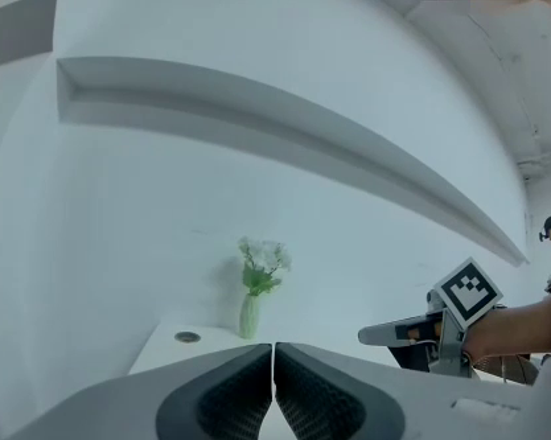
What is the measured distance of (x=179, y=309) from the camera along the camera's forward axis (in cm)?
53.4

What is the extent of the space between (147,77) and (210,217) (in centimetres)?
51.3

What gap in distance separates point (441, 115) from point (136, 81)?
58.57 inches

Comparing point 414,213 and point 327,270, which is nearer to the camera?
point 327,270

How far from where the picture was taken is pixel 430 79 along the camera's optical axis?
0.944 metres

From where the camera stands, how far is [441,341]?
17.8 centimetres

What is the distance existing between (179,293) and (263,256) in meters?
0.305

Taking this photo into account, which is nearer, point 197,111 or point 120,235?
point 120,235

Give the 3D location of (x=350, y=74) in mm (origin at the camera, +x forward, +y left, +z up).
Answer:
(671, -288, 573)

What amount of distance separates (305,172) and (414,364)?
65.3 cm

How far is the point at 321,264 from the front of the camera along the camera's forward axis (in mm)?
705

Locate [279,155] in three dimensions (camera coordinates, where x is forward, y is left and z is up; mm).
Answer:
(706, -14, 234)

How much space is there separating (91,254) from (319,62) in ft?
3.230

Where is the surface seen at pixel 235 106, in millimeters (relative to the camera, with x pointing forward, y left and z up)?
(659, 139, 404)

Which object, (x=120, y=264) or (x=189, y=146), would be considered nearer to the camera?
(x=120, y=264)

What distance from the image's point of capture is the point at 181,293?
54.4 centimetres

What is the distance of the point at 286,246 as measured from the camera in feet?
2.194

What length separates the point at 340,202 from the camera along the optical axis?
2.510 feet

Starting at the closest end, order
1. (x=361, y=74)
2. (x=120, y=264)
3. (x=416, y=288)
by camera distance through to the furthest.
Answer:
(x=120, y=264)
(x=361, y=74)
(x=416, y=288)

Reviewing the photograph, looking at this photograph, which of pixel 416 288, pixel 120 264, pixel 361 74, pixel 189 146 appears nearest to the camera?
pixel 120 264

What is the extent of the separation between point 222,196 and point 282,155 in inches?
10.31

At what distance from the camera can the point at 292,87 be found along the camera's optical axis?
1.877ft

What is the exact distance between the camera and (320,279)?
2.282ft
